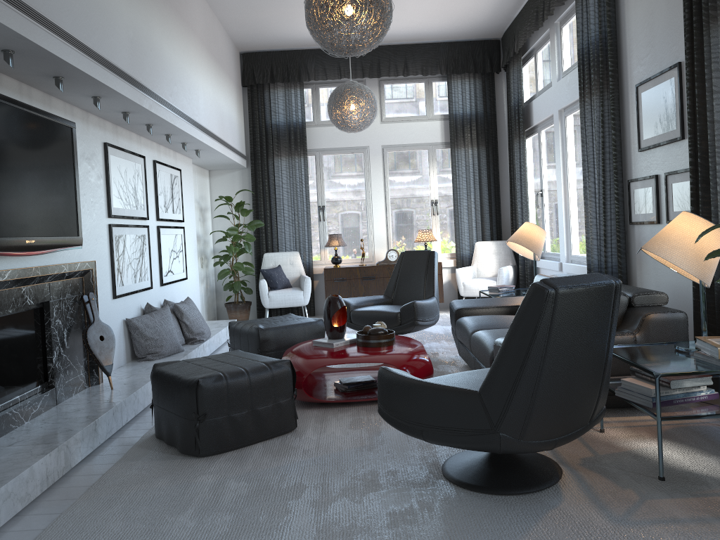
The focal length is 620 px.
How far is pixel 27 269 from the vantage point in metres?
3.09

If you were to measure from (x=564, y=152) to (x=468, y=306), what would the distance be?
2222 millimetres

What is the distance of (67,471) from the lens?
9.01 feet

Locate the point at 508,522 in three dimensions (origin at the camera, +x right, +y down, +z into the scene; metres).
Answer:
(0.50, 0.93, 2.10)

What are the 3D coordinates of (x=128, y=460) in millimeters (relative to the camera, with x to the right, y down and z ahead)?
(-1079, 1006, 2903)

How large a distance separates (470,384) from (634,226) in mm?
2599

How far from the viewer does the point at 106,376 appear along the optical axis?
4.08 meters

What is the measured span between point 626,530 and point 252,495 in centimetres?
135

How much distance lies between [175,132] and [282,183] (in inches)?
108

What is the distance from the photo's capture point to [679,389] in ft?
8.16

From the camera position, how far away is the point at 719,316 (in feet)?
10.9

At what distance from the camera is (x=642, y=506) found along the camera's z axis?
7.08ft

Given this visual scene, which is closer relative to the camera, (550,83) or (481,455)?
(481,455)

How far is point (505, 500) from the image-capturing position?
7.44 feet

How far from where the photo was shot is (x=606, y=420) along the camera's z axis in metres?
3.10

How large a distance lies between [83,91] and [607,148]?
3.62 meters

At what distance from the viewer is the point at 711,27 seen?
10.7ft

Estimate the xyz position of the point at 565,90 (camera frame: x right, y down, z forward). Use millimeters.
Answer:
(1911, -1437, 5788)

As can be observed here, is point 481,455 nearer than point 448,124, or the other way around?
point 481,455

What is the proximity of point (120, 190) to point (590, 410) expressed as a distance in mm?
3570

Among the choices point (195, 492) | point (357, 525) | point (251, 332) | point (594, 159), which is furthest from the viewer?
point (594, 159)

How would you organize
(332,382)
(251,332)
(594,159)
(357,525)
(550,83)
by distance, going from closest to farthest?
1. (357,525)
2. (332,382)
3. (251,332)
4. (594,159)
5. (550,83)

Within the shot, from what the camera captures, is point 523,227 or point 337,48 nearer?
point 337,48
